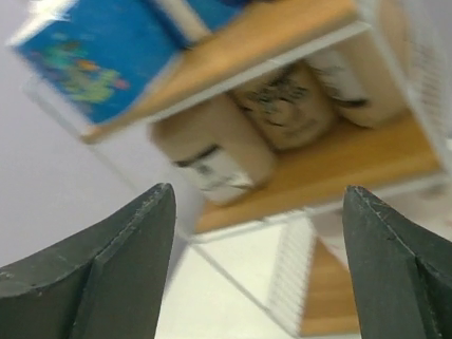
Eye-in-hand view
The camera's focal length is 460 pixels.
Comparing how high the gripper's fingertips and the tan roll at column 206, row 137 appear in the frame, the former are lower.
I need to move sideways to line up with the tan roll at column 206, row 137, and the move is 6 cm left.
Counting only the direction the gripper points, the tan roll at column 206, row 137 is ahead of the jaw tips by 21 cm.
